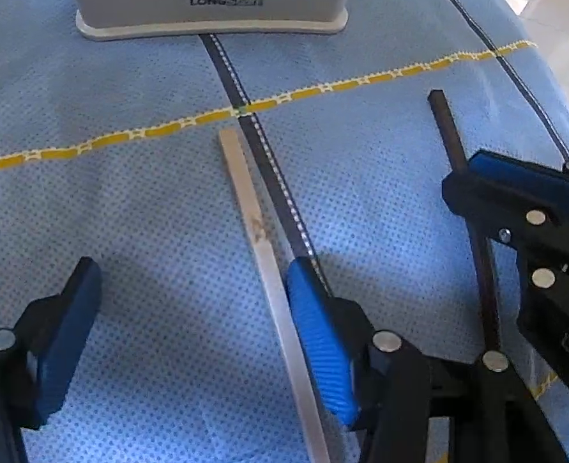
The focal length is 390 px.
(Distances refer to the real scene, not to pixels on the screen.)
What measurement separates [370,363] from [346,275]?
0.178ft

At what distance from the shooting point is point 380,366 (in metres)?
0.083

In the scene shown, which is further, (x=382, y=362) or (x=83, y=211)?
(x=83, y=211)

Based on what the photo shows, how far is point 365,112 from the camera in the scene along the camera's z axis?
163 mm

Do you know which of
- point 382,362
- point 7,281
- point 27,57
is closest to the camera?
point 382,362

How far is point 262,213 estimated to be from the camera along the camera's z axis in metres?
0.138

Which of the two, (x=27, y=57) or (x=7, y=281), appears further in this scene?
(x=27, y=57)

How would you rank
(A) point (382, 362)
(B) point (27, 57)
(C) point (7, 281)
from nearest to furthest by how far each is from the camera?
1. (A) point (382, 362)
2. (C) point (7, 281)
3. (B) point (27, 57)

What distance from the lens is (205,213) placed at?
13.3 cm

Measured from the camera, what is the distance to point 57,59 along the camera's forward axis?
139mm

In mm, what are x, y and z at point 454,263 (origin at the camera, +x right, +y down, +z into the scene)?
(69, 15, 148)

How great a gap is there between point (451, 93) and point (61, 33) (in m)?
0.193

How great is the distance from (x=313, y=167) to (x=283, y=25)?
0.075 m

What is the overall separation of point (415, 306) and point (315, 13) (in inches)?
5.38

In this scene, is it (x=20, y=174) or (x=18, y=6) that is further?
(x=18, y=6)

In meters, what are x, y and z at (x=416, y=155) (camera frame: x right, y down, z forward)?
(0.058, -0.030, 0.161)

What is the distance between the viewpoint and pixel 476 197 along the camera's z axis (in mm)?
135

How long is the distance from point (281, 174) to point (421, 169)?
62mm

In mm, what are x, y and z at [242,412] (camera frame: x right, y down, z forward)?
(-10, 58, 116)

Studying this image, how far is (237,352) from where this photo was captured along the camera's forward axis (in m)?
0.122

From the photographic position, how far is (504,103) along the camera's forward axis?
0.183m

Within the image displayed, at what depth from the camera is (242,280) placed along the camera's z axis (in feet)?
0.423

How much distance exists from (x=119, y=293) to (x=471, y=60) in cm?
21.0
